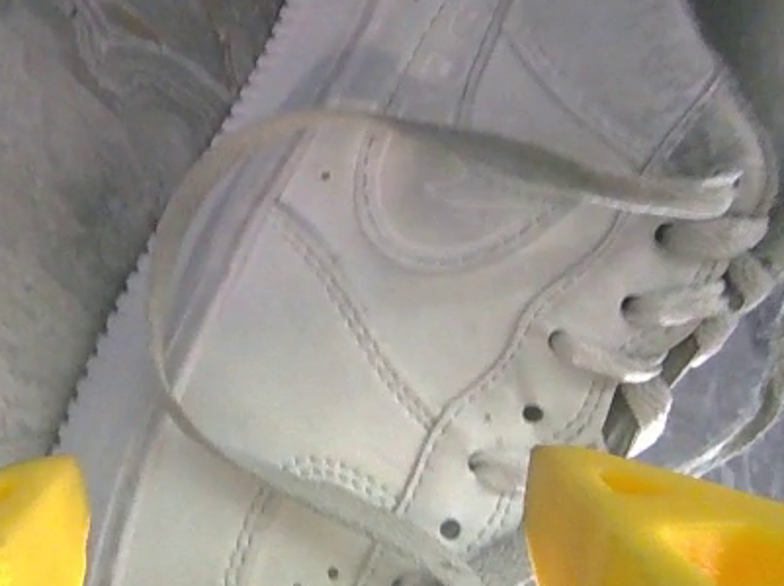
Fingertips: closer than 1 inch to the shoe located at <507, 176>? Answer yes or no.
No.
